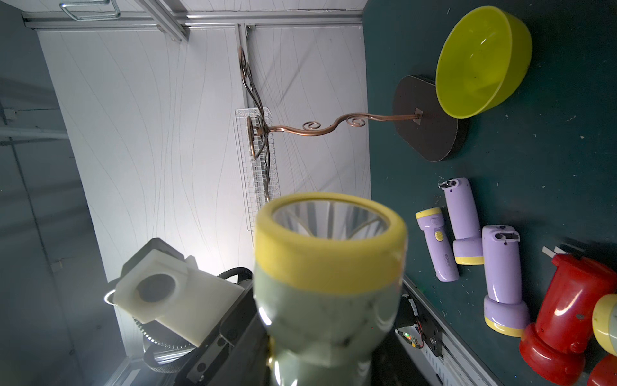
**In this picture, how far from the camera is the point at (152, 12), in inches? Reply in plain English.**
Measured from the camera, the point at (152, 12) is 22.2 in away.

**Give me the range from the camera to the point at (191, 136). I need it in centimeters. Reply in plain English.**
From where the picture was taken, the point at (191, 136) is about 73.9 cm away.

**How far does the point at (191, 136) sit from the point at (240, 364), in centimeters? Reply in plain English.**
The actual distance between the point at (240, 364) and the point at (191, 136) is close to 81.9 cm.

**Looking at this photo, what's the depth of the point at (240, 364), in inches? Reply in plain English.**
From the lens, the point at (240, 364) is about 2.4 in away.

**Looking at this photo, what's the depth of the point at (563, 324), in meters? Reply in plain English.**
The camera sees the point at (563, 324) at a depth of 0.204 m.

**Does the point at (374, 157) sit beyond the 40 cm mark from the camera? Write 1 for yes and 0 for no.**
1

